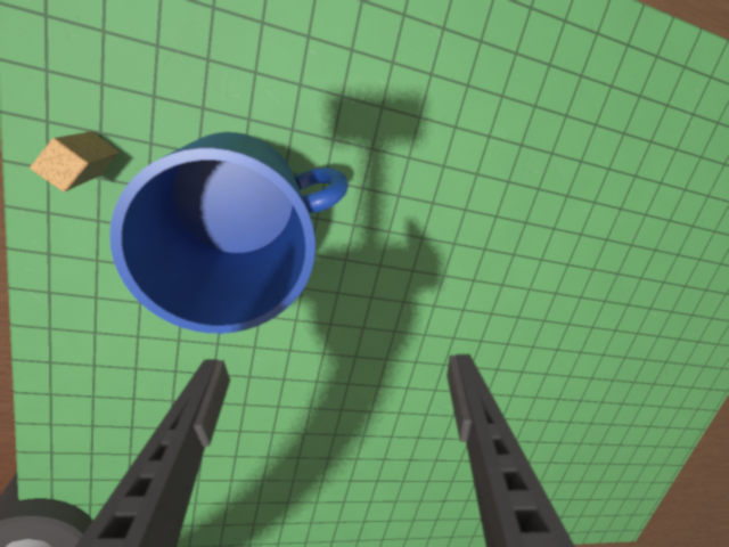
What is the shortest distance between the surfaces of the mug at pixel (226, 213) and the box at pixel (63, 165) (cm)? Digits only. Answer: 3
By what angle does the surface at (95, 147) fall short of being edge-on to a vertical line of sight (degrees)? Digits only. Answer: 0
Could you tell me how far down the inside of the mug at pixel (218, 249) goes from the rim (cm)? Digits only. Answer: 11
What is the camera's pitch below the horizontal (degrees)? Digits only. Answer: 65
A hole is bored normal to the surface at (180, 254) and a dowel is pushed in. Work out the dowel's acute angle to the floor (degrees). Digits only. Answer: 0
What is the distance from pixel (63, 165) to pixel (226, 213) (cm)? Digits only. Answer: 10
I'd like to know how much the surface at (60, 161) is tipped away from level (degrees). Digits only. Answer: 0
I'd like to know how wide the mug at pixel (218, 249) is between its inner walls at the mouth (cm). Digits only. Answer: 8
